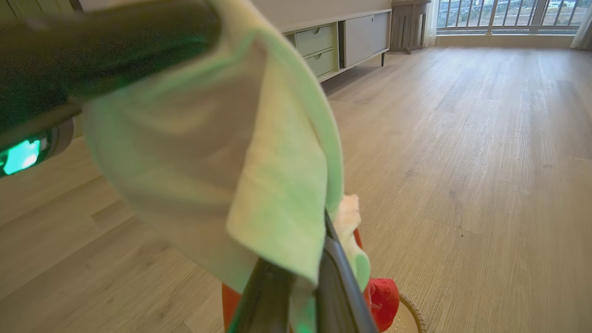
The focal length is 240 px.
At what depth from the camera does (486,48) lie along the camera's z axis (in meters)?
2.805

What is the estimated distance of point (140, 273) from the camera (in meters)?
0.732

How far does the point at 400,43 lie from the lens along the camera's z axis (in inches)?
125.09

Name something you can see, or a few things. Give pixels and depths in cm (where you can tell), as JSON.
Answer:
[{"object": "railed window", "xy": [515, 9]}, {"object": "low drawer cabinet", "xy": [345, 42], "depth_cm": 181.5}]

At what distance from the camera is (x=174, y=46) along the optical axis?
0.064 meters

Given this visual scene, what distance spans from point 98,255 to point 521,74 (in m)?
2.851

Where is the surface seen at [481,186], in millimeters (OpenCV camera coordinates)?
(656, 72, 837)

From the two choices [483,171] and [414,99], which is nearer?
[483,171]

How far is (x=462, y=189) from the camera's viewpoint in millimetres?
837

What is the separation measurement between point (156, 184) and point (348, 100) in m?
1.832

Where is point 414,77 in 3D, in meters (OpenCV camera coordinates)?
(1.038, -0.779, 2.098)

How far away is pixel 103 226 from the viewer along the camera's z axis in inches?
36.64

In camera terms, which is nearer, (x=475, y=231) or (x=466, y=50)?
(x=475, y=231)

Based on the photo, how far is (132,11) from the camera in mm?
57

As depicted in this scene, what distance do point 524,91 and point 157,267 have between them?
225.4 centimetres

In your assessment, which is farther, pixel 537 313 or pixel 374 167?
pixel 374 167

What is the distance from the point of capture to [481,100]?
1.499 metres

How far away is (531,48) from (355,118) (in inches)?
108.33
